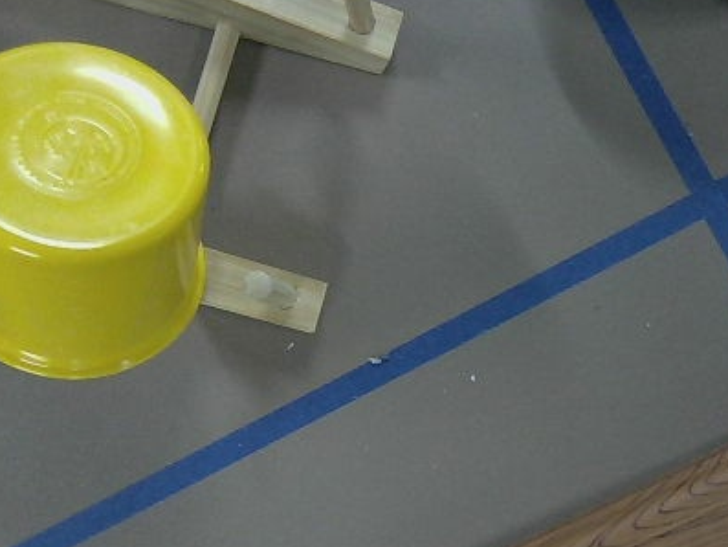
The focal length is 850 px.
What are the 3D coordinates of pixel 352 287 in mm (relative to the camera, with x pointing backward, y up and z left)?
(-311, -5, 4)

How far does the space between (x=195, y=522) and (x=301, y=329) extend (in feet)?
0.261

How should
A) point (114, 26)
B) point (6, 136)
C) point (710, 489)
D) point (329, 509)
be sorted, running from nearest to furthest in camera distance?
point (6, 136), point (710, 489), point (329, 509), point (114, 26)

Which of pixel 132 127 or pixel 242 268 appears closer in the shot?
pixel 132 127

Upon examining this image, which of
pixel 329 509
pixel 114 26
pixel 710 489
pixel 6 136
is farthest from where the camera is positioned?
pixel 114 26

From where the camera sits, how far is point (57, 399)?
0.316m

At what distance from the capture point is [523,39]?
317 millimetres

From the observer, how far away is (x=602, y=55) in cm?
31.4

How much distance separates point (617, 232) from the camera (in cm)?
30.6

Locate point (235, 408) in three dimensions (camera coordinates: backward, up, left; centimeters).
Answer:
(-31.0, -4.9, 4.6)

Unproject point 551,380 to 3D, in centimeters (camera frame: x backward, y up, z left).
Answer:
(-30.1, -3.9, -6.7)

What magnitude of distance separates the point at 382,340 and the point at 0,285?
132mm

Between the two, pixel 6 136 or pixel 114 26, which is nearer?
pixel 6 136

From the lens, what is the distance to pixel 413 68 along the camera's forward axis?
320mm

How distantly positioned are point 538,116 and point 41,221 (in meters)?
0.182

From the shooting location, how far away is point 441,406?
304mm

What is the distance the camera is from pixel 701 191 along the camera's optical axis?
305mm

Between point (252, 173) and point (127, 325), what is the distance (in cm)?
9.5

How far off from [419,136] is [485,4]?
56mm

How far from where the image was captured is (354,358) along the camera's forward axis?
308 mm

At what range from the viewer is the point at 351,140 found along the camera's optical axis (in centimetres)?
31.8

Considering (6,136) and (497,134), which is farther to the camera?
(497,134)

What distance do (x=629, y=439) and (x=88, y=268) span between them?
7.53 inches
